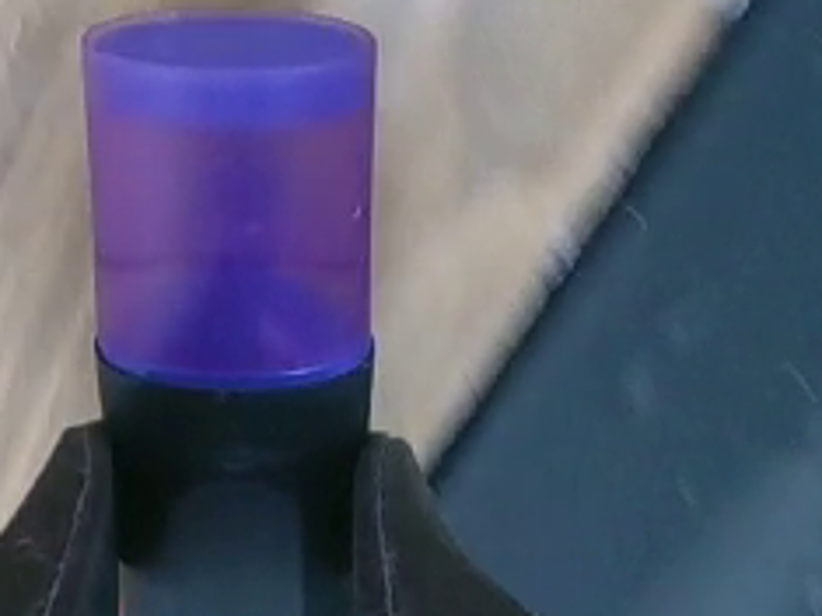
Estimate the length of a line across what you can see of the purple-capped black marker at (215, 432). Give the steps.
Physical size: about 2.5 cm
Edges: (110, 432), (365, 432)
Apparent size = 365 - 110 = 255 px
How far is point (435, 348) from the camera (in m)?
0.171
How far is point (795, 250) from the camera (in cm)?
17.0
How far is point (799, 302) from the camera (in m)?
0.174
